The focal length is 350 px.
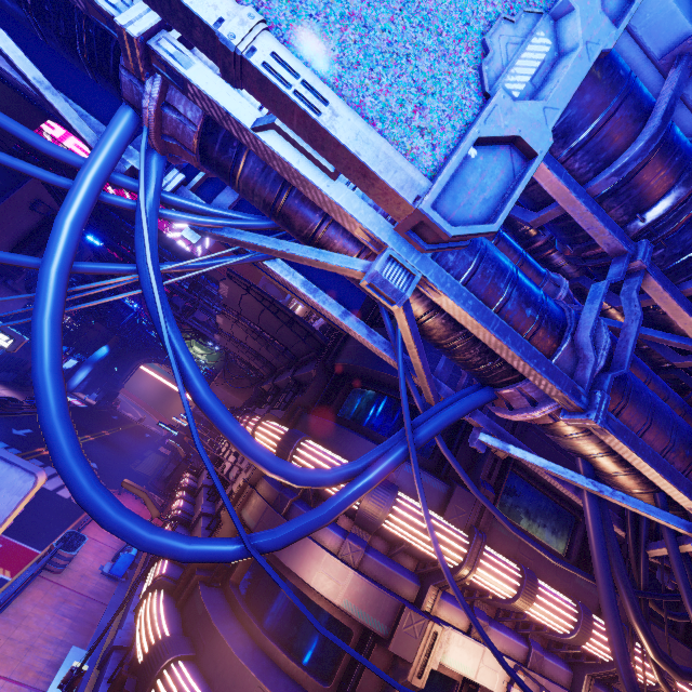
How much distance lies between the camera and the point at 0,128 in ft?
11.4

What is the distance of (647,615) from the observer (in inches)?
215

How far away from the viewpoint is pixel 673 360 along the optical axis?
5.62 meters

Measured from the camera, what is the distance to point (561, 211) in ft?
14.6

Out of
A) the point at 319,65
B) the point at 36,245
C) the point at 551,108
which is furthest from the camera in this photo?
the point at 36,245

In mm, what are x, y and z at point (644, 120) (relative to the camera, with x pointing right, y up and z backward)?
(3392, 2558, -3926)

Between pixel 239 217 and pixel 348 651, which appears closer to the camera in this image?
pixel 348 651

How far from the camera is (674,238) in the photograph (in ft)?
14.3

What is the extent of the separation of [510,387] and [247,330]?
13604 millimetres

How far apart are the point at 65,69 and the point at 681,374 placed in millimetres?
11228

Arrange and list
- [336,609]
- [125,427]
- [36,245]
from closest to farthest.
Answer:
[336,609] → [36,245] → [125,427]

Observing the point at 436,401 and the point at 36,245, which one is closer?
the point at 436,401

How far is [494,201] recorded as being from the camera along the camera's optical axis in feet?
7.79

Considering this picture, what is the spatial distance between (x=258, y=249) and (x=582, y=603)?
1026 centimetres

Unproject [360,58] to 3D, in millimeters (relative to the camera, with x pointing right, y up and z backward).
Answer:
(93, 1826, -2201)

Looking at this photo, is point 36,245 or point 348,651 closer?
point 348,651

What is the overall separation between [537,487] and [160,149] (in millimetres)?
10651

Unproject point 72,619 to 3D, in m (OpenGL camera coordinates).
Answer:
(-10.16, -10.16, -12.88)

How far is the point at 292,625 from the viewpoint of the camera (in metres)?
7.15

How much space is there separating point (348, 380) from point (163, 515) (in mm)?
25701

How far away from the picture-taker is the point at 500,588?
710 centimetres

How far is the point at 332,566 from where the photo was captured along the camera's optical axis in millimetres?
6867

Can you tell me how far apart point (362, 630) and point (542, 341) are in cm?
673
